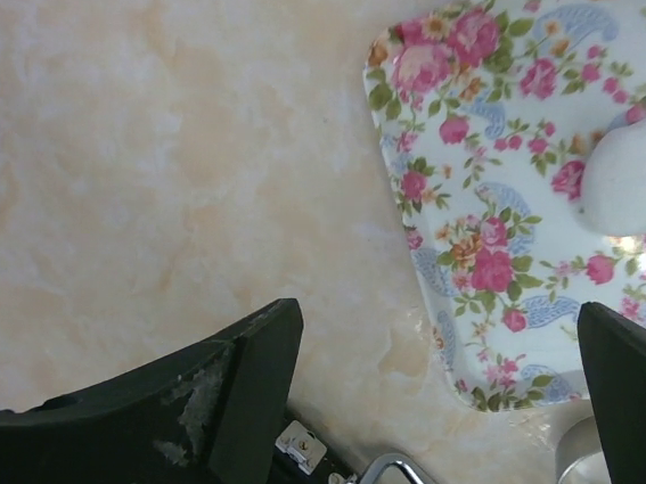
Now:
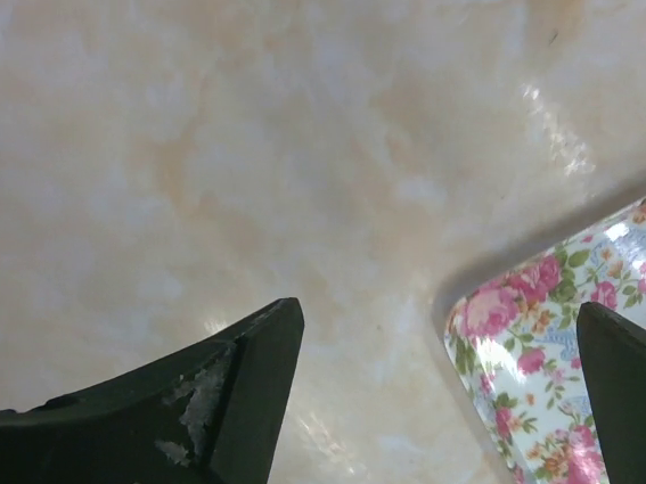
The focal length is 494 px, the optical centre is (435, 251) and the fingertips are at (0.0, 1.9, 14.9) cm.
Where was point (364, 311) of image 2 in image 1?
[310, 107]
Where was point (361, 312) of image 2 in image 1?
[308, 108]
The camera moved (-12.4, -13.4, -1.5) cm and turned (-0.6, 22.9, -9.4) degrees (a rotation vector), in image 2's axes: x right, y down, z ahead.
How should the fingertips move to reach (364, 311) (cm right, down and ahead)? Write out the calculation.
Same point in image 1: (310, 107)
Lens distortion: small
With the camera's turn undone = (310, 107) rotated by (0.6, -22.9, 9.4) degrees = (96, 31)
Parallax in y = 31 − 311 = -280 px
Pixels from centre = 31 − 251 = -220 px
Depth = (focal length × move down − pixels from centre × move ahead) / parallax = (494 × (-13.4) − (-220) × (-1.5)) / (-280) = (-6619.6 − 330) / (-280) = -6949.6 / (-280) = 24.8 cm
Right of the camera = (x − centre x) × depth / focal length = (364 − 435) × 24.8 / 494 = -3.6 cm
Down from the camera = (y − centre y) × depth / focal length = (311 − 251) × 24.8 / 494 = 3.0 cm
Offset = (right, down, depth) − fingertips = (-3.6, 3.0, 24.8) − (0.0, 1.9, 14.9) = (-3.6, 1.1, 9.9) cm
Would closing now pinch that exact spot? no
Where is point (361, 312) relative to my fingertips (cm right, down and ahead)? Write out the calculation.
Same point in image 1: (308, 108)
Lens distortion: small
With the camera's turn undone = (308, 108) rotated by (0.6, -22.9, 9.4) degrees = (93, 31)
Parallax in y = 31 − 312 = -281 px
Pixels from centre = 31 − 251 = -220 px
Depth = (focal length × move down − pixels from centre × move ahead) / parallax = (494 × (-13.4) − (-220) × (-1.5)) / (-281) = (-6619.6 − 330) / (-281) = -6949.6 / (-281) = 24.7 cm
Right of the camera = (x − centre x) × depth / focal length = (361 − 435) × 24.7 / 494 = -3.7 cm
Down from the camera = (y − centre y) × depth / focal length = (312 − 251) × 24.7 / 494 = 3.1 cm
Offset = (right, down, depth) − fingertips = (-3.7, 3.1, 24.7) − (0.0, 1.9, 14.9) = (-3.7, 1.2, 9.8) cm
Would closing now pinch that exact spot? no
